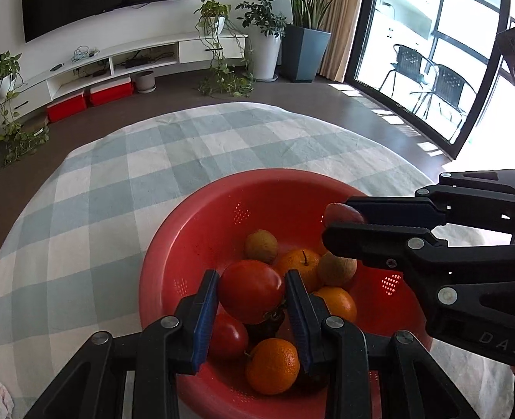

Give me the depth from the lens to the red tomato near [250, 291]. 10.1 centimetres
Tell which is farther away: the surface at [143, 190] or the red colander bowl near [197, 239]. The surface at [143, 190]
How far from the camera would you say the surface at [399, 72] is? 180.8 centimetres
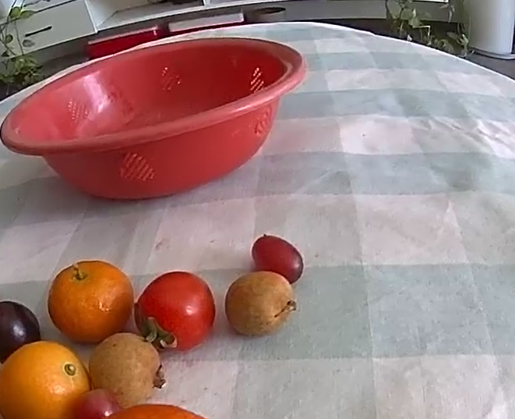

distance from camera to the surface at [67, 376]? 15.0 centimetres
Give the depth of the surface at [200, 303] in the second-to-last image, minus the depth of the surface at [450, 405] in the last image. -6.6 centimetres
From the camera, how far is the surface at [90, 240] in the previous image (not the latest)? 18.8 centimetres
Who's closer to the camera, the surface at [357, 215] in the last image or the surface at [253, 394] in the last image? The surface at [253, 394] in the last image
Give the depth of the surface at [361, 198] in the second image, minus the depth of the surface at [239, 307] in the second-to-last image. 16.0 centimetres
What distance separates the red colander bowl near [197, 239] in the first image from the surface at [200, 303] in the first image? 8.1 centimetres
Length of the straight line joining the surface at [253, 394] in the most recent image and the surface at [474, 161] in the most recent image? 21.5 centimetres
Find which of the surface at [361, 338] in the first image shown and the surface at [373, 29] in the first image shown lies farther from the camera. The surface at [373, 29] in the first image shown
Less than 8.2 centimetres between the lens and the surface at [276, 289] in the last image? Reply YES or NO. NO
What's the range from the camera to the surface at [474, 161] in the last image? 28.9 centimetres
